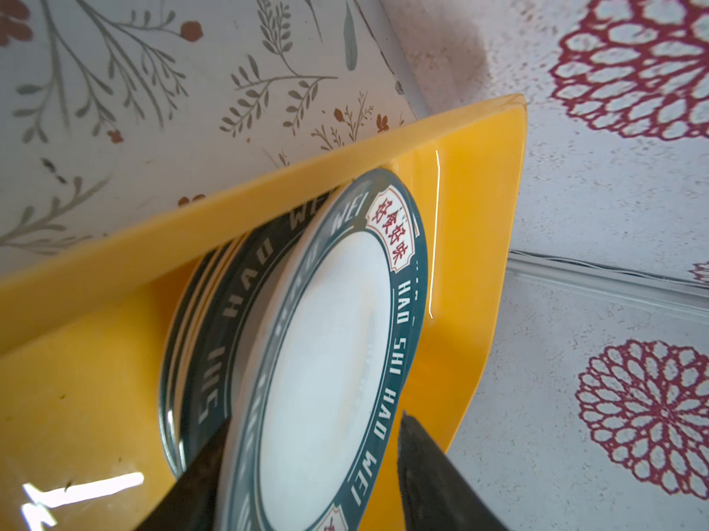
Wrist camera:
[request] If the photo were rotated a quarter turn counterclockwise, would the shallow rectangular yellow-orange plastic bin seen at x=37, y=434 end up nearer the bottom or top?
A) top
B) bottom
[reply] B)
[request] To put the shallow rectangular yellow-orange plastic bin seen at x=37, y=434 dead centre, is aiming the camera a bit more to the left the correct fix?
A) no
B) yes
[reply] B)
